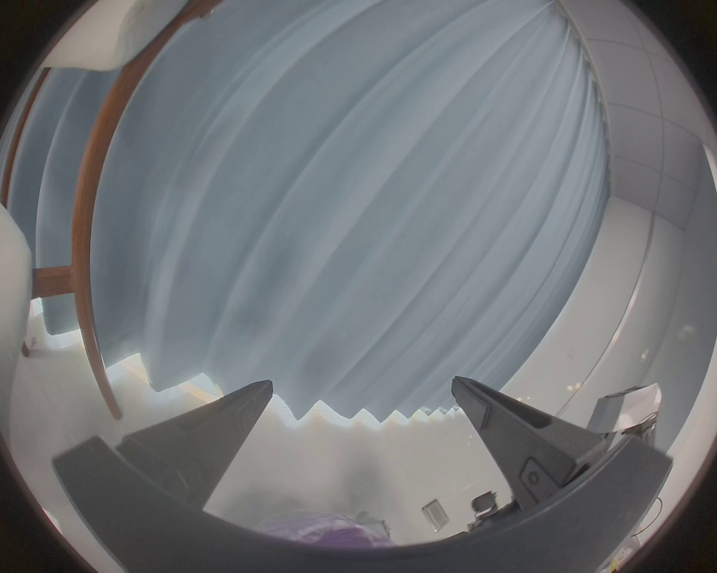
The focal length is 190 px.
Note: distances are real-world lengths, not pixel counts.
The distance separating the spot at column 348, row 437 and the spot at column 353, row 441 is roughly 0.9 inches.
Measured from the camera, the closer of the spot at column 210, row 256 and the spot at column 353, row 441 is the spot at column 210, row 256.
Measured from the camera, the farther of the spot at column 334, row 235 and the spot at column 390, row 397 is the spot at column 390, row 397.
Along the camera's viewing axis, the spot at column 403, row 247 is 16.9 inches out.
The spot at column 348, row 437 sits 24.0 inches from the camera.
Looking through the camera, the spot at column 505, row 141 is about 13.4 inches away.
